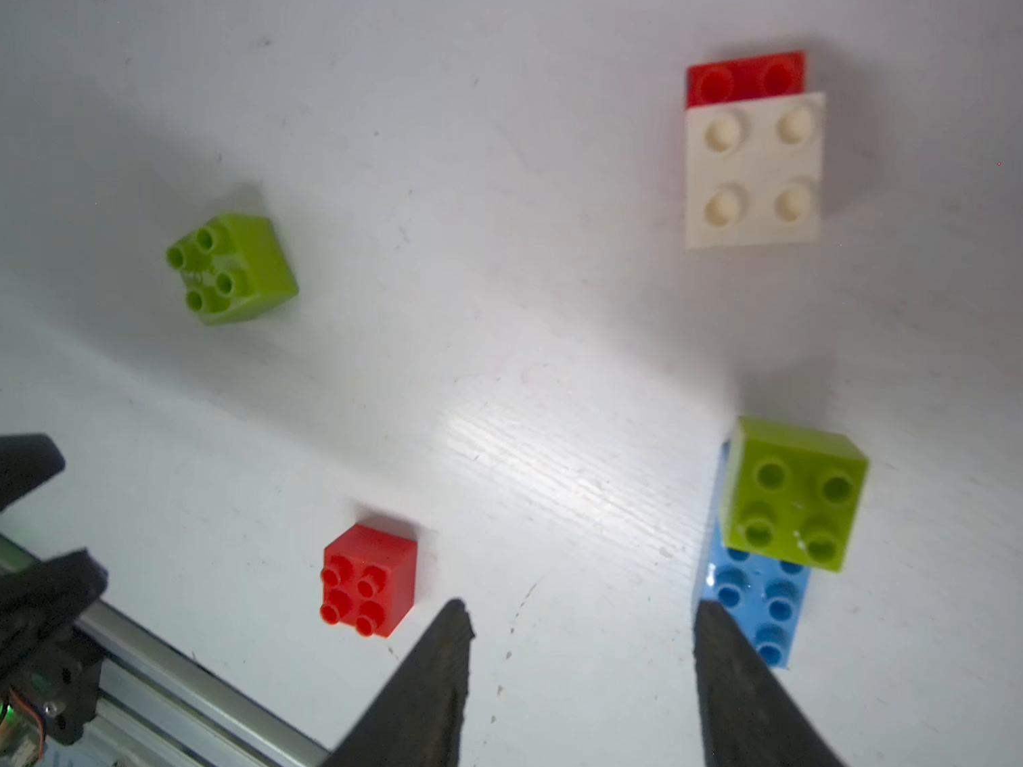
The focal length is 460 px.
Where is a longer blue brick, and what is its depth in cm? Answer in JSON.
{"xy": [758, 598], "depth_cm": 15.0}
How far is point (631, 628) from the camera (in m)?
0.18
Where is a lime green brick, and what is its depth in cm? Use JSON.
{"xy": [793, 492], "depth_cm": 12.3}
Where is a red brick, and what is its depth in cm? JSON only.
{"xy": [744, 78], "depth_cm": 12.1}
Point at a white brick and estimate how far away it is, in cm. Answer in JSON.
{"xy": [751, 170], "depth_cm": 10.9}
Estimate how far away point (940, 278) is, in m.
0.14
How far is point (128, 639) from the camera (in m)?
0.25
